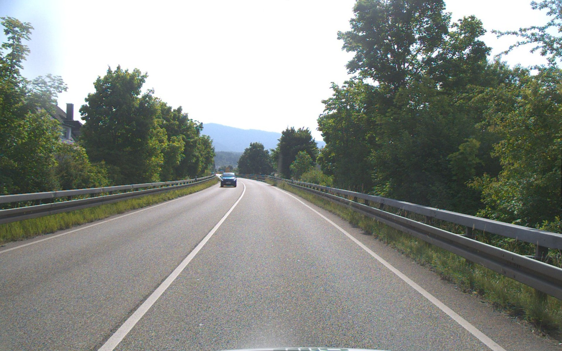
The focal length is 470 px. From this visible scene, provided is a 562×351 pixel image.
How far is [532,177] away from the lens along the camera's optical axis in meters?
6.86

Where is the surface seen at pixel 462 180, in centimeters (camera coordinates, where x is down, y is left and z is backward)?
(21, -479, -1279)

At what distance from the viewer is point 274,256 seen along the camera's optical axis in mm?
9519

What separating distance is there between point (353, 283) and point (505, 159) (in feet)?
12.7

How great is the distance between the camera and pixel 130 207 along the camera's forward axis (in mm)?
19470

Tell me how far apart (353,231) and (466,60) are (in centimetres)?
1069

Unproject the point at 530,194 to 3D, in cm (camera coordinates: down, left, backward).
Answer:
(36, -421, -811)

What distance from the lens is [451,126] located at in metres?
16.0

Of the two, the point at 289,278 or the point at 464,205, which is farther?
the point at 464,205

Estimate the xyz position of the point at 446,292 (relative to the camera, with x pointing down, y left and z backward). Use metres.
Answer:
(1.62, -2.28, -6.72)

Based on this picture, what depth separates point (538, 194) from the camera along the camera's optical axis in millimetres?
8168

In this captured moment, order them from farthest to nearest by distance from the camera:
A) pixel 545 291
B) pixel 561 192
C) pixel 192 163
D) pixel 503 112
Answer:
pixel 192 163, pixel 503 112, pixel 561 192, pixel 545 291

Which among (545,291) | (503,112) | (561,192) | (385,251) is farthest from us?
(385,251)

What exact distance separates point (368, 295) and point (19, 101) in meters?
11.2

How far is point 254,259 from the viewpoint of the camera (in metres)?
9.20

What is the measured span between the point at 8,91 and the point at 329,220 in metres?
10.6

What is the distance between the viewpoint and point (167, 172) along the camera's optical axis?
130 ft

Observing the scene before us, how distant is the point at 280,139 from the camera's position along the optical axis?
222 ft

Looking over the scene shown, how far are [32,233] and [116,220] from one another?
533 cm

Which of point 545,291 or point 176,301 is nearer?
point 545,291

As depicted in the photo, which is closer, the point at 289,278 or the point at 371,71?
the point at 289,278

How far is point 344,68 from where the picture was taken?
910 inches

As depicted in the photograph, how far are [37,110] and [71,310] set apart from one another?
943 cm
